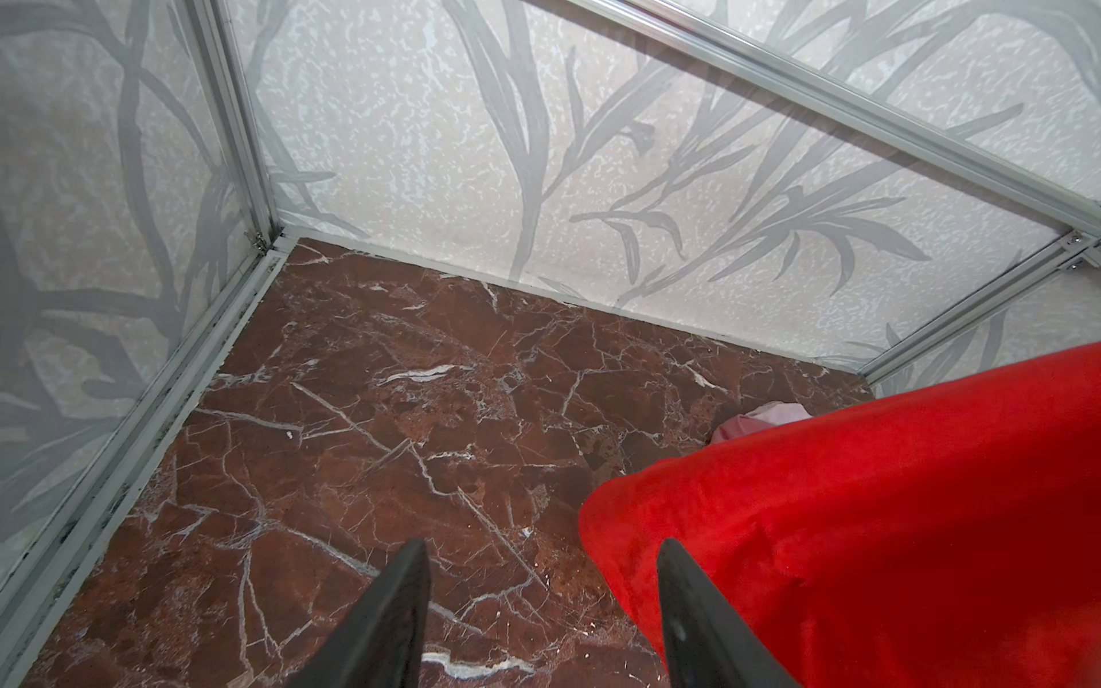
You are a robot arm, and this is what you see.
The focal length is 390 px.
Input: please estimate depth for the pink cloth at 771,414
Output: That's 61.2 centimeters.
